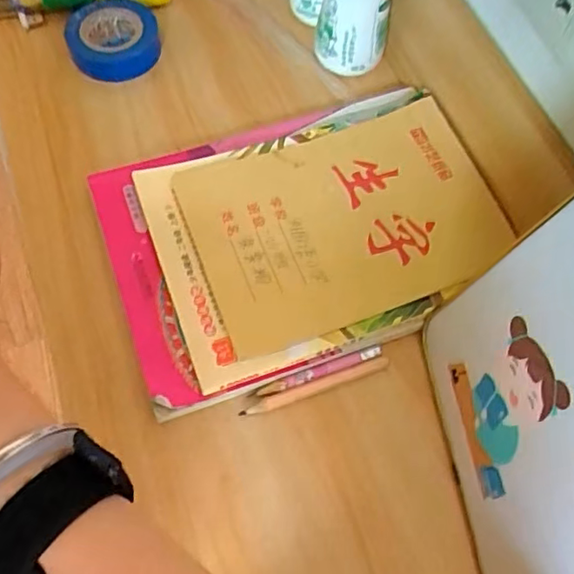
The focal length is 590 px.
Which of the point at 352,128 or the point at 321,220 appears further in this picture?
the point at 352,128

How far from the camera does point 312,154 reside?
39.3 centimetres

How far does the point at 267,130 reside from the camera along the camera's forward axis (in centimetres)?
40.6

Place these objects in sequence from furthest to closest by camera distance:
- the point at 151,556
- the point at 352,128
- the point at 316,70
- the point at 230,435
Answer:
the point at 316,70 → the point at 352,128 → the point at 230,435 → the point at 151,556

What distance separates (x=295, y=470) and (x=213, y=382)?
6.5cm

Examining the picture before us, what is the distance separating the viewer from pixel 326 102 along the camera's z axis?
436mm

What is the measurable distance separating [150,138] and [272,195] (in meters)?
0.11

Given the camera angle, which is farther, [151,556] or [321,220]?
[321,220]

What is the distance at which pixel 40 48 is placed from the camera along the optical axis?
1.476 feet

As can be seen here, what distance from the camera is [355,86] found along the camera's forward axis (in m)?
0.45

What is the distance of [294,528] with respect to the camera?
12.04 inches

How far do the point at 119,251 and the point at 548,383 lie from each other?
25.1 cm

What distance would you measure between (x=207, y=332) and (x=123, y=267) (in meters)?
0.07

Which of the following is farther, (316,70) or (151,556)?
(316,70)

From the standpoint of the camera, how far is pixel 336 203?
0.37 meters

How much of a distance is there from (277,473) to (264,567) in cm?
4.7

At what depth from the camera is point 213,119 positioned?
17.10 inches

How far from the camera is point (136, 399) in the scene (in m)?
0.34

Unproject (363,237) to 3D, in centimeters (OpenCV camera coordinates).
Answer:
(4.8, -3.0, 36.5)

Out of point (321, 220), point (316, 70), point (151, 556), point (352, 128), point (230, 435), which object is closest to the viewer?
point (151, 556)

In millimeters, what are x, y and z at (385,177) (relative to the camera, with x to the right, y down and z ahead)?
(65, -72, 386)

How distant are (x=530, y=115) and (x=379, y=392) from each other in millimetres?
184

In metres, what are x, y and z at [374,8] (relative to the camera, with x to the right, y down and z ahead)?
(0.060, -0.190, 0.402)
